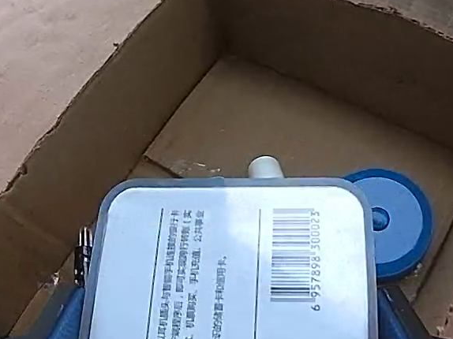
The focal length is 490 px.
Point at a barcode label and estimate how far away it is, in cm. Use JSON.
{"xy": [294, 255], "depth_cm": 10.3}
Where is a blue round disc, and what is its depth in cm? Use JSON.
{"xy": [391, 220], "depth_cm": 19.6}
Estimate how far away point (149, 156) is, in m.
0.255
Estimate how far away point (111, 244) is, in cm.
10.8
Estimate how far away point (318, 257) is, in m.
0.102
